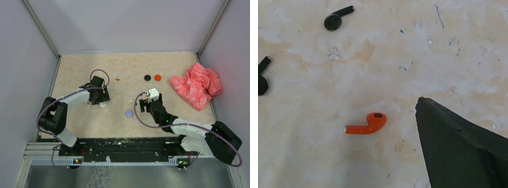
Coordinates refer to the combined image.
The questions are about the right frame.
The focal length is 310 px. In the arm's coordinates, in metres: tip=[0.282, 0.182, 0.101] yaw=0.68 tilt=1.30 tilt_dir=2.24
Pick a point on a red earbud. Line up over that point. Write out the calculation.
Red earbud: at (371, 122)
Going straight down, the gripper lands at: (334, 137)
Gap right in the picture ~ 0.028 m
Gap up in the picture ~ 0.009 m
Picture right, in the arm's axes = (cos(yaw), sin(yaw)) = (cos(0.68), sin(0.68)) = (0.778, 0.629)
Picture up, in the arm's axes = (-sin(yaw), cos(yaw)) = (-0.629, 0.778)
Move = gap right * picture right + gap up * picture up = 0.028 * (0.778, 0.629) + 0.009 * (-0.629, 0.778) = (0.016, 0.025) m
Goal = tip + move = (0.282, 0.182) + (0.016, 0.025) = (0.298, 0.207) m
Length of the move = sqrt(0.016**2 + 0.025**2) = 0.030 m
Lined up before moving (within 0.02 m)? 0.030 >= 0.02, so no
